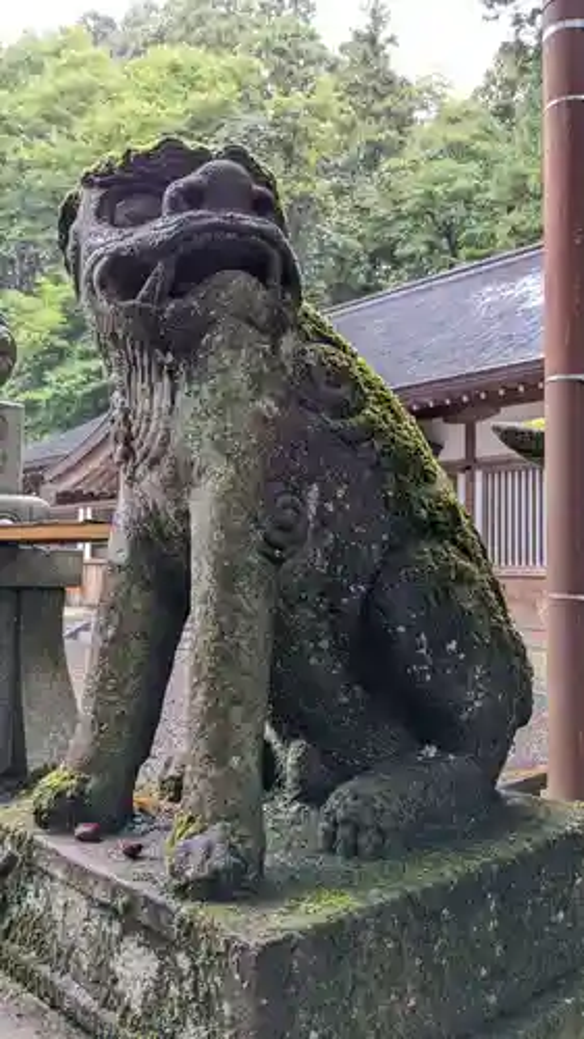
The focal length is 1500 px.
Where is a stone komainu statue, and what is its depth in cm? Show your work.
Pixel: (267, 545)
Endpoints: (161, 146), (354, 850)
Span in the image = sqrt((354 - 161)^2 + (850 - 146)^2) = 730 px
Physical span ≈ 90.0 cm
Distance = focal length * physical span / span in the image = 1500 * 90.0 / 730 = 184.9 cm
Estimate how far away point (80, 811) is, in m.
1.856
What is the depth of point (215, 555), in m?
1.740
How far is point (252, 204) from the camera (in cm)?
178.1
